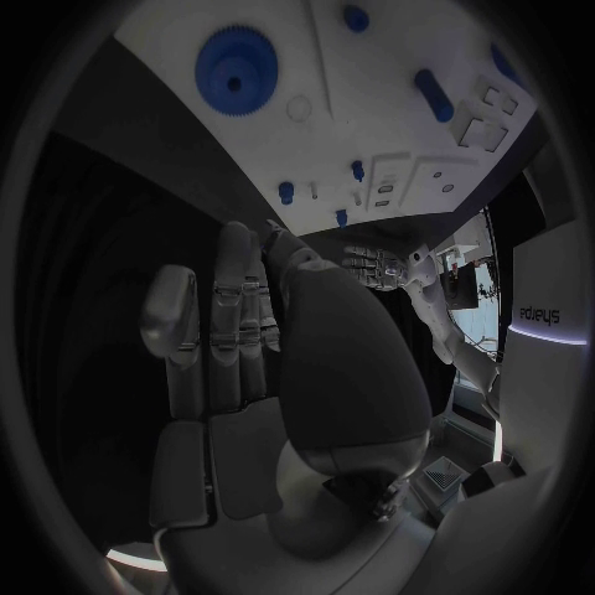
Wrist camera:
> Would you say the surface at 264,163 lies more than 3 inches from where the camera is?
Yes.
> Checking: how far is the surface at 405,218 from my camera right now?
31.1 centimeters.
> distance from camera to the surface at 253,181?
19.8 centimeters.
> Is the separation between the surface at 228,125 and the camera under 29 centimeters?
Yes.
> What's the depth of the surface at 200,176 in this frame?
17.7 centimeters.
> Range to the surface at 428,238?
40.9 centimeters.
